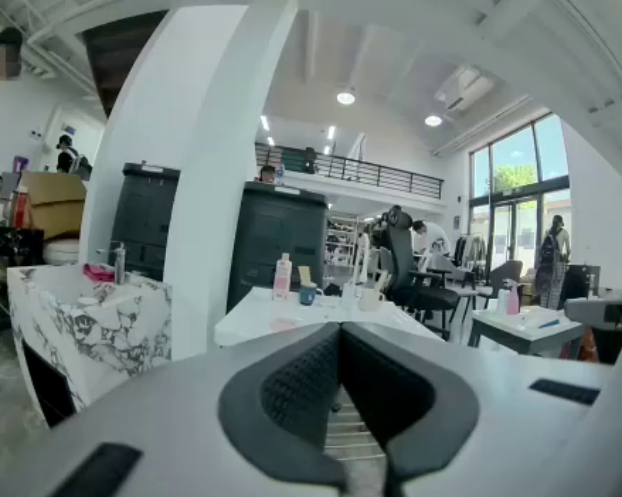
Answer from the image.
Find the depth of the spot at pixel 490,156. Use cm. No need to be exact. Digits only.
452
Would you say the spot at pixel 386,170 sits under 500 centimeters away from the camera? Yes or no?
no
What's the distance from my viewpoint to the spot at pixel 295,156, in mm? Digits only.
6202
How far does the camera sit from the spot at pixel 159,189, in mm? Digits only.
1045
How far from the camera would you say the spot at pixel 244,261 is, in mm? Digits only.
1123
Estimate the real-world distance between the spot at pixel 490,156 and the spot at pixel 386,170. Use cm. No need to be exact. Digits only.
326
